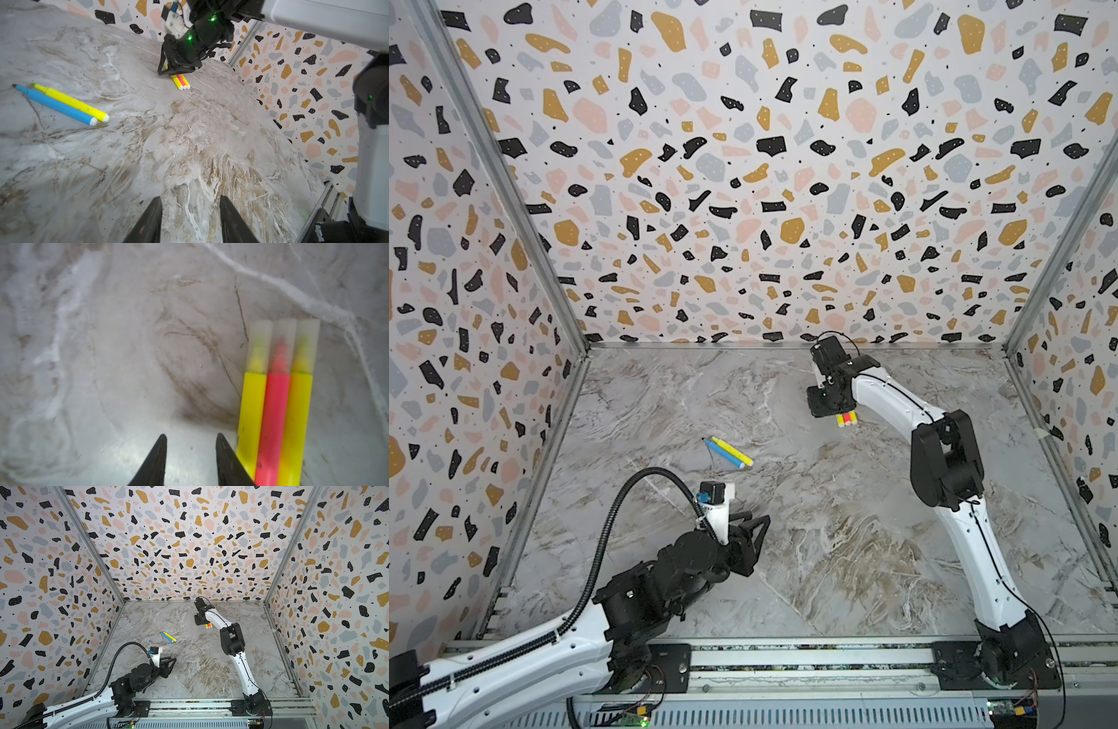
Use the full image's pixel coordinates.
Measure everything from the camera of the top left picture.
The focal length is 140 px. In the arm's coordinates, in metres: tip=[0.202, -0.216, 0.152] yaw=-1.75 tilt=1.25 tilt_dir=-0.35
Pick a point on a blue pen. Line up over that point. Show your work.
Blue pen: at (56, 105)
Where the gripper would land: (141, 235)
Error right in the image ≈ -0.173 m
Error up in the image ≈ 0.149 m
Image right, in the arm's axes = (cos(yaw), sin(yaw)) = (cos(-1.75), sin(-1.75)) = (-0.178, -0.984)
Image up, in the arm's axes = (-sin(yaw), cos(yaw)) = (0.984, -0.178)
Move = error right × image right + error up × image up = -0.173 × (-0.178, -0.984) + 0.149 × (0.984, -0.178) = (0.177, 0.144) m
New position = tip + move = (0.202, -0.216) + (0.177, 0.144) = (0.379, -0.072) m
Length of the move = √(0.177² + 0.144²) = 0.228 m
Lined up to begin with (within 0.02 m)? 0.228 ≥ 0.02, so no
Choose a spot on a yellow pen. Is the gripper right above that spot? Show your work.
Yellow pen: at (71, 103)
Where the gripper would land: (141, 235)
Error right in the image ≈ -0.160 m
Error up in the image ≈ 0.163 m
Image right, in the arm's axes = (cos(yaw), sin(yaw)) = (cos(-1.75), sin(-1.75)) = (-0.178, -0.984)
Image up, in the arm's axes = (-sin(yaw), cos(yaw)) = (0.984, -0.178)
Move = error right × image right + error up × image up = -0.160 × (-0.178, -0.984) + 0.163 × (0.984, -0.178) = (0.189, 0.128) m
New position = tip + move = (0.202, -0.216) + (0.189, 0.128) = (0.391, -0.088) m
Length of the move = √(0.189² + 0.128²) = 0.228 m
Lined up (within 0.02 m)? 0.228 ≥ 0.02, so no
